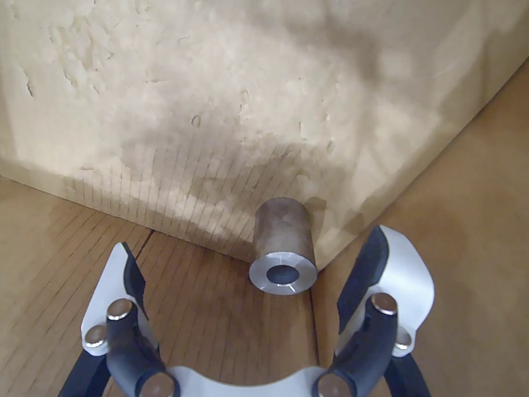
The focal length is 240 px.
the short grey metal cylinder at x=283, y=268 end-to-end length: 2.4 inches
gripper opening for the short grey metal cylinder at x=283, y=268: 1.3 inches
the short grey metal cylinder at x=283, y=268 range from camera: 5.4 inches
